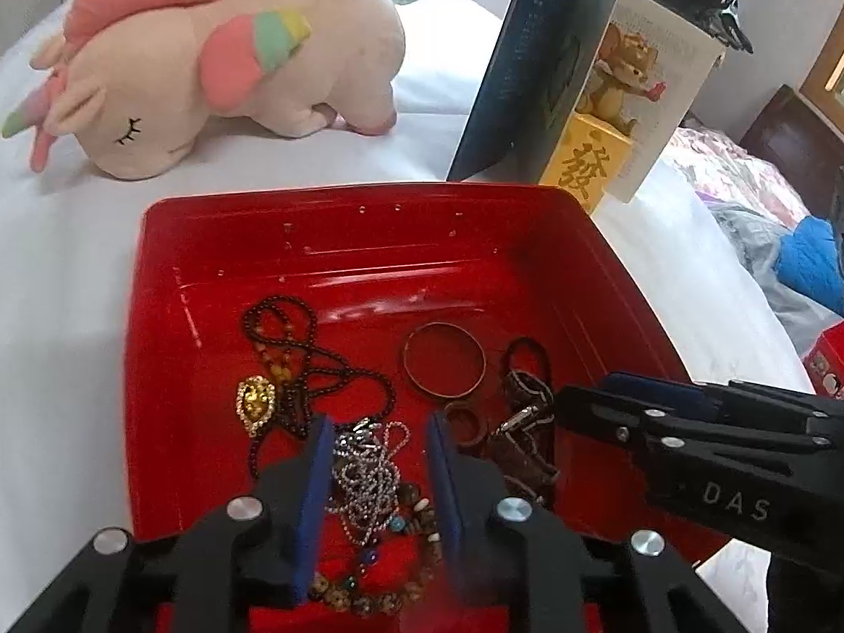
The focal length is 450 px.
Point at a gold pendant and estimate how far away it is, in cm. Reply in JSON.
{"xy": [255, 402], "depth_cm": 21.0}
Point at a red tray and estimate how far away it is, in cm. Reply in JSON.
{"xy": [347, 248], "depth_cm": 25.8}
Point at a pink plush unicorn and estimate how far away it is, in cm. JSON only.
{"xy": [231, 61], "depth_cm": 22.9}
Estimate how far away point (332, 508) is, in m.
0.188
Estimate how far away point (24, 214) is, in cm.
25.5
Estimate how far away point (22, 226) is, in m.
0.249
